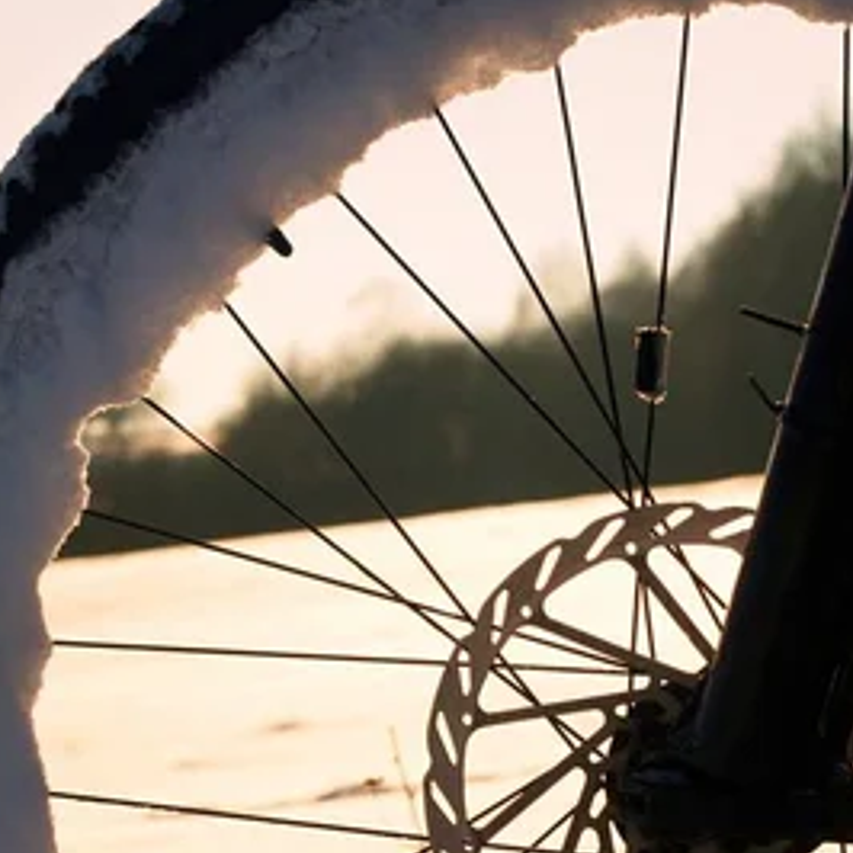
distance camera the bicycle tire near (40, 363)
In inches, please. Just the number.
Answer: 41.6
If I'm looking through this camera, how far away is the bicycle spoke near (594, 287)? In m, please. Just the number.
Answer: 1.141
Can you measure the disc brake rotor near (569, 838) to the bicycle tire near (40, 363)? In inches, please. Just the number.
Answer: 8.7
